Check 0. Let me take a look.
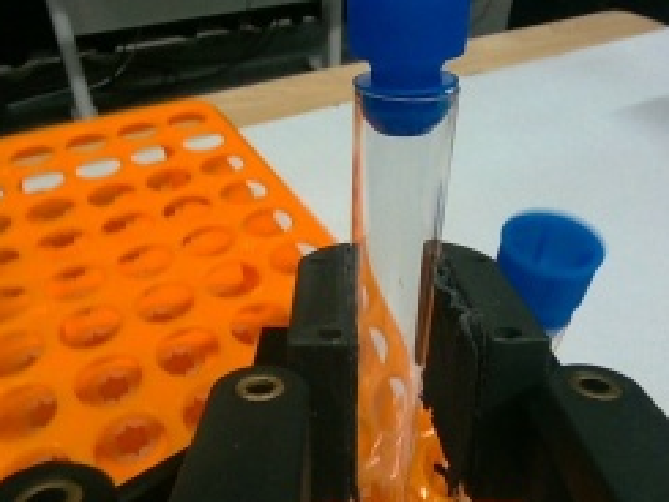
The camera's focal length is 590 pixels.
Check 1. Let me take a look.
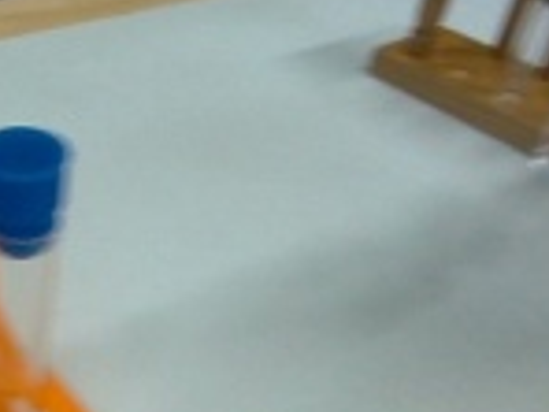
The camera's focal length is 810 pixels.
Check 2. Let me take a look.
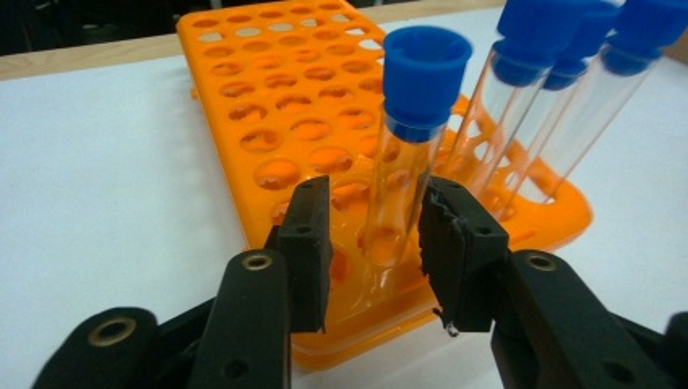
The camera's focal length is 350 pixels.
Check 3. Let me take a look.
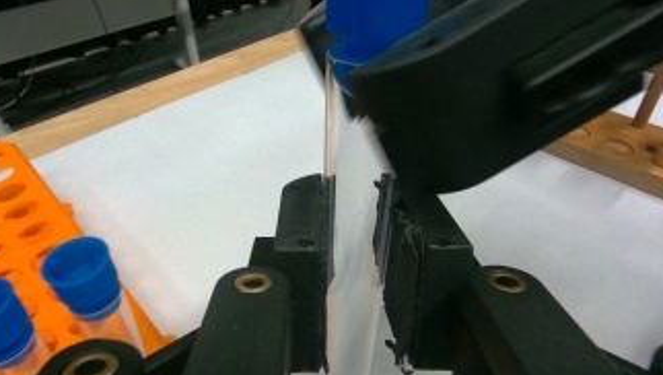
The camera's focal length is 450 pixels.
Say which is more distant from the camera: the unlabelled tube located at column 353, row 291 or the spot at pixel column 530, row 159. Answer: the spot at pixel column 530, row 159
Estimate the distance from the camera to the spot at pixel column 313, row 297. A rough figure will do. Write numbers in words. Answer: eight centimetres
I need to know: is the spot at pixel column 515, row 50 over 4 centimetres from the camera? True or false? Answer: true
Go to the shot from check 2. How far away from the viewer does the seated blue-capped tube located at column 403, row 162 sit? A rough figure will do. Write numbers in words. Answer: eight centimetres
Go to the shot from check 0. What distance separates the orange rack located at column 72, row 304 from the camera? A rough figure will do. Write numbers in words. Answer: eighteen centimetres
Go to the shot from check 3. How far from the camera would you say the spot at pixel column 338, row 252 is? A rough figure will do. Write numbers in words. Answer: eight centimetres
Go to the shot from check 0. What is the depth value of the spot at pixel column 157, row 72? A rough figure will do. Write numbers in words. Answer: one hundred ninety-two centimetres
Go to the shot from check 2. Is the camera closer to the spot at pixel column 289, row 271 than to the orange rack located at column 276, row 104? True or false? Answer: true
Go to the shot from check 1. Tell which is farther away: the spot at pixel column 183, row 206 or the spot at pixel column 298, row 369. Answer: the spot at pixel column 183, row 206
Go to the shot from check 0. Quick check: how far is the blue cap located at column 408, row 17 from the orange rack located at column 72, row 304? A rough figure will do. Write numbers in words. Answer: sixteen centimetres
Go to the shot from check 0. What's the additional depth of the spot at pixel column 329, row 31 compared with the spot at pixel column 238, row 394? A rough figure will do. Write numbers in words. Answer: one hundred seventy-three centimetres
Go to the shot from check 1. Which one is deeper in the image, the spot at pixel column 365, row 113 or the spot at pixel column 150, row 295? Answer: the spot at pixel column 365, row 113
